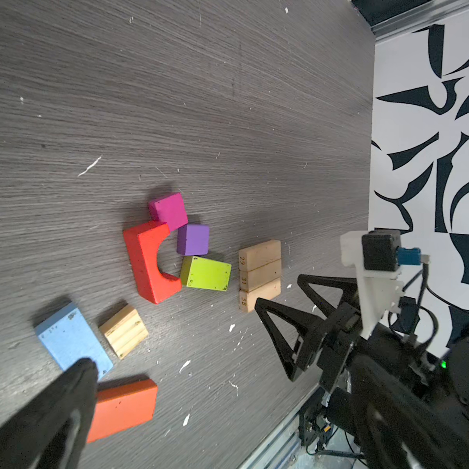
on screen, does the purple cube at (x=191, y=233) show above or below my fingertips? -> Above.
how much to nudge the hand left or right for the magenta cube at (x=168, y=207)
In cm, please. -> 5cm to the left.
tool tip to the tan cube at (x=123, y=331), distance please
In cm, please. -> 15cm.
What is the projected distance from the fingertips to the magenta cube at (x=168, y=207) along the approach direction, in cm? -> 16cm.
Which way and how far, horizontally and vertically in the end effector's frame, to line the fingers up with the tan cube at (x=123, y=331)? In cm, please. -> 8cm to the left, 9cm down.
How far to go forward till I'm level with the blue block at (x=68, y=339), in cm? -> 8cm.
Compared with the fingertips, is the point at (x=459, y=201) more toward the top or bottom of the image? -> Top.
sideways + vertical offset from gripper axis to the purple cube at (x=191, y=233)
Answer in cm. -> 3cm to the left, 4cm down.
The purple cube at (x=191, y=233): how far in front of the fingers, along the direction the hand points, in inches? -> 7in.
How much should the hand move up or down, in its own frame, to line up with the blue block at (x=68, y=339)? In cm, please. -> 7cm down.
